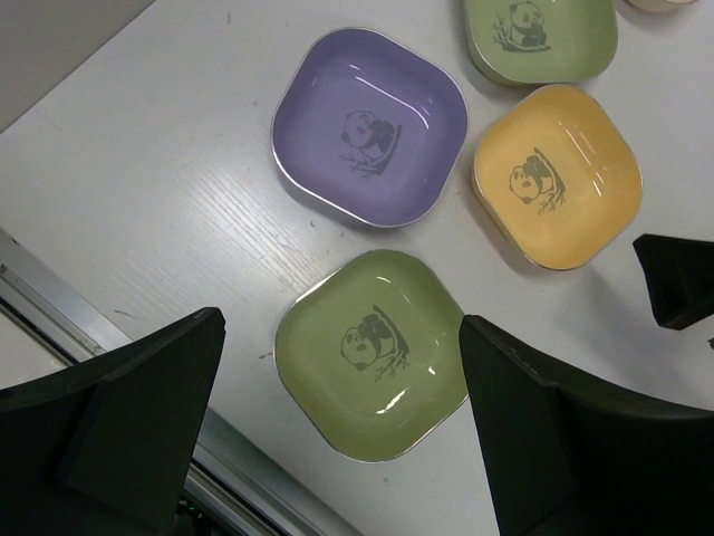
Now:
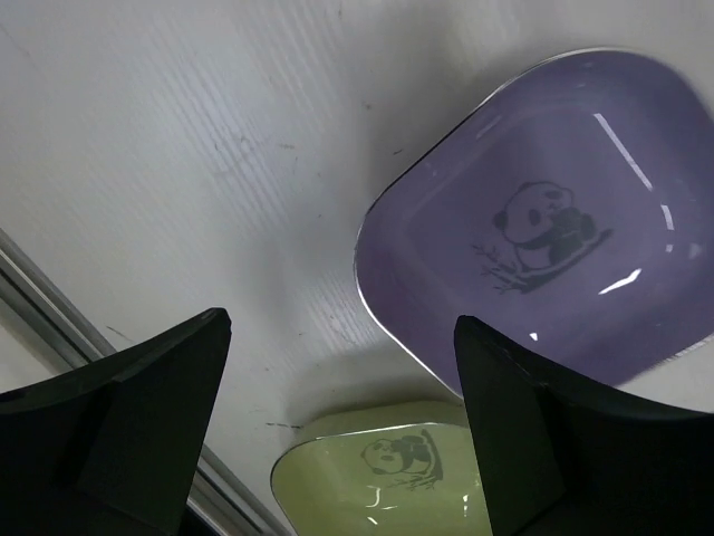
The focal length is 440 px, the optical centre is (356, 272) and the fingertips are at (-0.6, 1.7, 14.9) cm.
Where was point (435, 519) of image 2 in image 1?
[423, 393]
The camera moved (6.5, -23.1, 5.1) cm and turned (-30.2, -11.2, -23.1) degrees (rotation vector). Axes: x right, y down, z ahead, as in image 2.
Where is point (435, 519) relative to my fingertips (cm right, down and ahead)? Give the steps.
Match in image 1: (423, 393)
Lens distortion: small
Corrected for the turn = (423, 393) rotated by (30.2, 11.2, 23.1) degrees = (505, 197)
Disparity in y = 197 - 519 = -322 px
Pixels from centre = 197 - 272 = -75 px
Depth = (focal length * move down - pixels from centre * move ahead) / disparity = (440 * (-23.1) - (-75) * 5.1) / (-322) = (-10164 - (-382.5)) / (-322) = -9781.5 / (-322) = 30.4 cm
Right of the camera ≈ 5.5 cm
Down from the camera ≈ 17.3 cm
Offset = (right, down, depth) - fingertips = (5.5, 17.3, 30.4) - (-0.6, 1.7, 14.9) = (6.1, 15.6, 15.5) cm
If I closed now, would that point be between the fingertips? no
